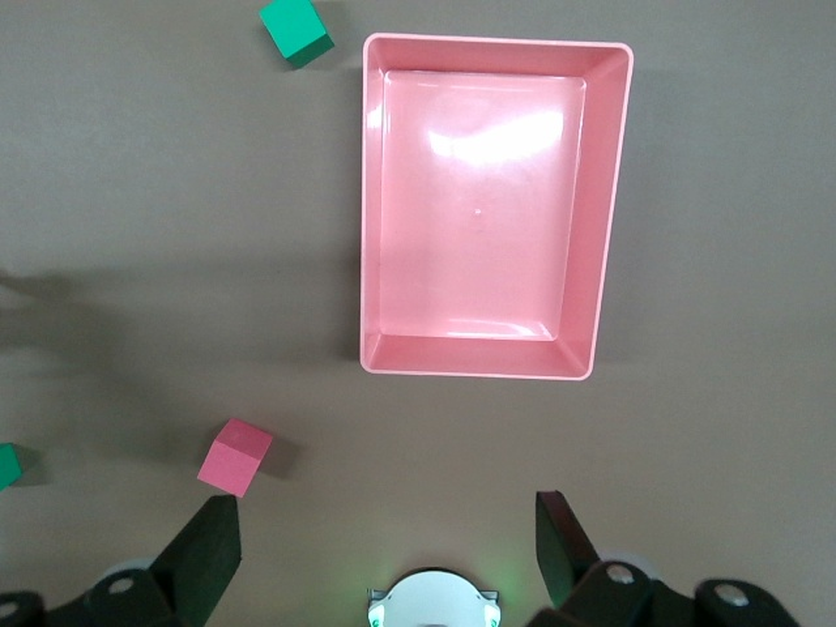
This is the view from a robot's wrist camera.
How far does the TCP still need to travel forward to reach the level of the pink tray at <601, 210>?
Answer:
~35.2 centimetres
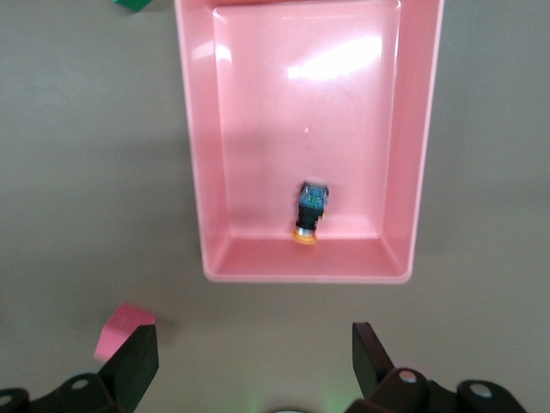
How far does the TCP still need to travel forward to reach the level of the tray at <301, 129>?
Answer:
~28.3 centimetres
